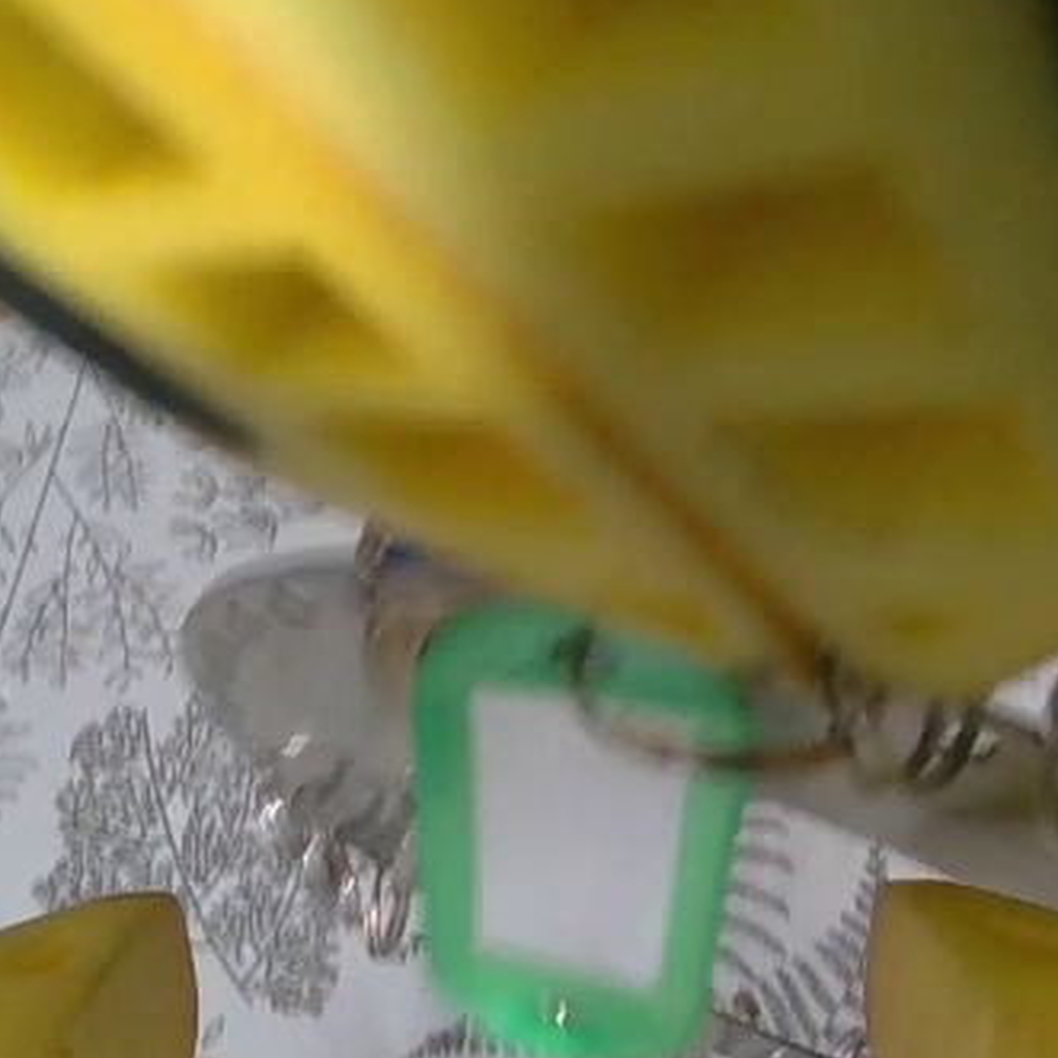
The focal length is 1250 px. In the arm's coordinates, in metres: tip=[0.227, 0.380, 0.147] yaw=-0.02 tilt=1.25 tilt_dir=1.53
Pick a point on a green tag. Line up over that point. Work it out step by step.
Green tag: pixel (548, 970)
Going straight down, the gripper lands at: (533, 950)
Offset right in the image ≈ 0.002 m
Offset up in the image ≈ 0.004 m
Image right, in the arm's axes = (cos(yaw), sin(yaw)) = (cos(-0.02), sin(-0.02)) = (1.000, -0.020)
Image up, in the arm's axes = (-sin(yaw), cos(yaw)) = (0.020, 1.000)
Move = offset right × image right + offset up × image up = 0.002 × (1.000, -0.020) + 0.004 × (0.020, 1.000) = (0.002, 0.004) m
Goal = tip + move = (0.227, 0.380) + (0.002, 0.004) = (0.229, 0.384) m
Length of the move = √(0.002² + 0.004²) = 0.004 m
Lined up to begin with (within 0.02 m)? 0.004 < 0.02, so yes
